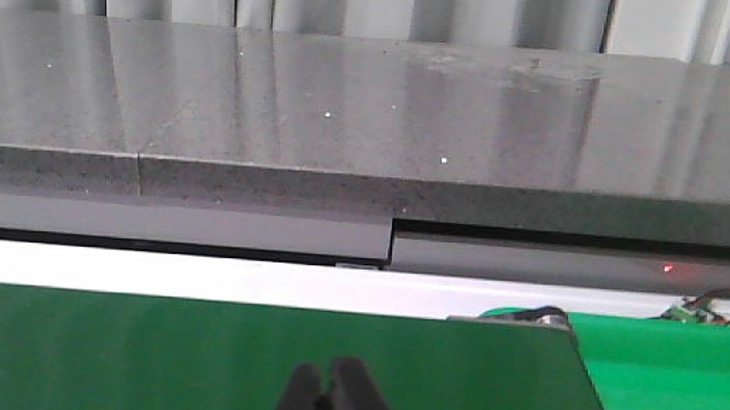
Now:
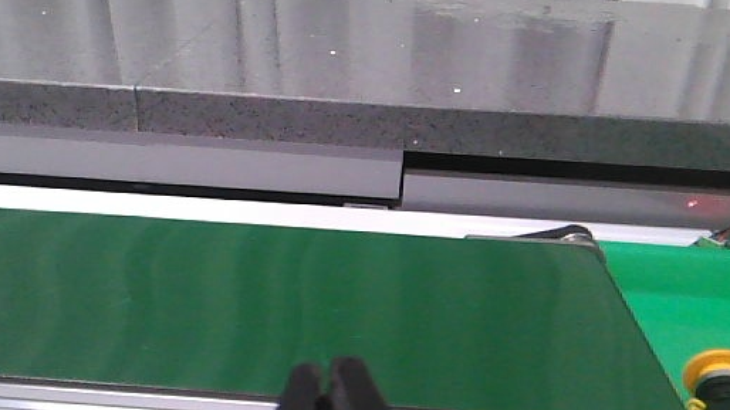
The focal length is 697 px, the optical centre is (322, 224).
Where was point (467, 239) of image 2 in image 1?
[449, 320]
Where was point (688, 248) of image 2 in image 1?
[659, 321]
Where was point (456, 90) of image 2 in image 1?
[444, 159]
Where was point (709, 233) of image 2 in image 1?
[682, 300]
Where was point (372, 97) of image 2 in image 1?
[364, 166]
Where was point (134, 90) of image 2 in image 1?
[137, 157]
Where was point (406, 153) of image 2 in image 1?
[396, 220]
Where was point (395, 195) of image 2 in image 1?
[384, 256]
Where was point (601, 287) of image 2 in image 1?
[573, 373]
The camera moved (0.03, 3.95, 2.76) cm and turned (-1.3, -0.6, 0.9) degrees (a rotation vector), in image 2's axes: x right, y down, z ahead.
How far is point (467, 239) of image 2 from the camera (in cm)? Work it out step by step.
In image 1: (449, 320)
Lens distortion: small
Corrected for the turn = (449, 320) rotated by (1.3, 0.6, -0.9) degrees = (458, 302)
Parallax in y = 302 - 239 = 63 px
Pixels from centre = 302 - 224 = 78 px
Depth = (focal length * move down - pixels from centre * move ahead) / parallax = (697 * 3.95 - 78 * 2.76) / 63 = (2753.15 - 215.28) / 63 = 2537.87 / 63 = 40.3 cm
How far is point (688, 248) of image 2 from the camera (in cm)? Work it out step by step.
In image 1: (659, 321)
Lens distortion: small
Corrected for the turn = (659, 321) rotated by (1.3, 0.6, -0.9) degrees = (668, 300)
Parallax in y = 300 - 248 = 52 px
Pixels from centre = 300 - 224 = 76 px
Depth = (focal length * move down - pixels from centre * move ahead) / parallax = (697 * 3.95 - 76 * 2.76) / 52 = (2753.15 - 209.76) / 52 = 2543.39 / 52 = 48.9 cm
